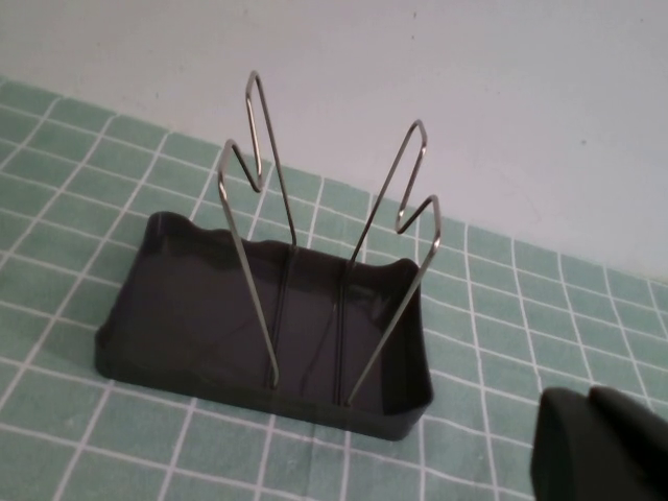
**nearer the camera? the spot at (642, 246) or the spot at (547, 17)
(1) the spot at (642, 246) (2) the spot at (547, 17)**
2

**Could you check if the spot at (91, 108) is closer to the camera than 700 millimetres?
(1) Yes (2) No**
1

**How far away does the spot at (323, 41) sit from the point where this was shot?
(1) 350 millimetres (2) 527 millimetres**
2

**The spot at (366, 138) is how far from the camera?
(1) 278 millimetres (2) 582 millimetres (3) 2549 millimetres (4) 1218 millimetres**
2

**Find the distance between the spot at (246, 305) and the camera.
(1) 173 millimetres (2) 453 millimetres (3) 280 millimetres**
2

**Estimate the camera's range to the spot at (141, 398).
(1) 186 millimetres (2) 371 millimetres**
2

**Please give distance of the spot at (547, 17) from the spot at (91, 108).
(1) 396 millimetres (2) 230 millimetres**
1

